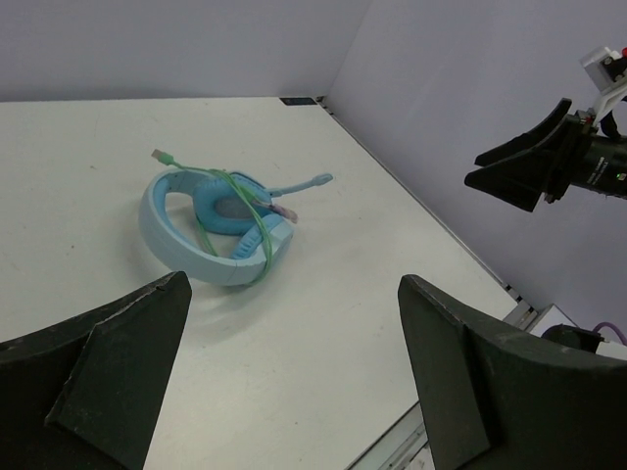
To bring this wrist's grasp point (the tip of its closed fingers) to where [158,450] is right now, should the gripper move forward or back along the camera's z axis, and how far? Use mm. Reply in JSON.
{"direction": "forward", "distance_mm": 217}

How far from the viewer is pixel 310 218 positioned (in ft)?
2.193

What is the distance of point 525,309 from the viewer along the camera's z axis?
750 mm

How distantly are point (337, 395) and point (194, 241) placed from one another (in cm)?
28.1

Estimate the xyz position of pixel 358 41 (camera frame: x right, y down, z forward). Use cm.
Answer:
(12.9, -48.8, 94.6)

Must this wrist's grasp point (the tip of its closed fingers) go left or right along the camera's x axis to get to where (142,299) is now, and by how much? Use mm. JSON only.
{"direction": "left", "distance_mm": 43}

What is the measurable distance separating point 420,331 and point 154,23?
722 millimetres

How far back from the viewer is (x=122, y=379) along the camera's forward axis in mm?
100

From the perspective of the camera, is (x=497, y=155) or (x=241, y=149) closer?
(x=497, y=155)

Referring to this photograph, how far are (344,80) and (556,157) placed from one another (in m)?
0.726

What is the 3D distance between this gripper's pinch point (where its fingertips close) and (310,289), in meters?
0.423

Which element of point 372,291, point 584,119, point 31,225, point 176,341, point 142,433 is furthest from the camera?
point 372,291

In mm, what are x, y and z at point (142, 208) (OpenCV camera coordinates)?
(-188, -35, 441)

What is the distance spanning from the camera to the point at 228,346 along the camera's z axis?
0.464 meters

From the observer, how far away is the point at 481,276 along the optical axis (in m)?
0.754

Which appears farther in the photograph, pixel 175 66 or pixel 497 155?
pixel 175 66

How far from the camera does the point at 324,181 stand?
58.6 centimetres

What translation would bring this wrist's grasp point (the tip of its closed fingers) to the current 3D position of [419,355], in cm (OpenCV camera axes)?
(4.1, 2.0, -2.9)

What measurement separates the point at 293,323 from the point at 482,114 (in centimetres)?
58.9

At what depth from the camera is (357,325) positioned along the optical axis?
1.833ft

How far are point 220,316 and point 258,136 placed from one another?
1.357 ft

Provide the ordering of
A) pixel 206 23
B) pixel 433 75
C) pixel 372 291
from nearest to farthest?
1. pixel 372 291
2. pixel 206 23
3. pixel 433 75

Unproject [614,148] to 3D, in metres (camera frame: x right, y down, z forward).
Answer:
(0.292, -0.086, 0.360)

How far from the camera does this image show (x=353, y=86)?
3.249ft

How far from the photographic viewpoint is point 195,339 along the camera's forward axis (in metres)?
0.452

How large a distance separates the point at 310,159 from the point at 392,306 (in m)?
0.347

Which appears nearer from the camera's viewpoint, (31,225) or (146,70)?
(31,225)
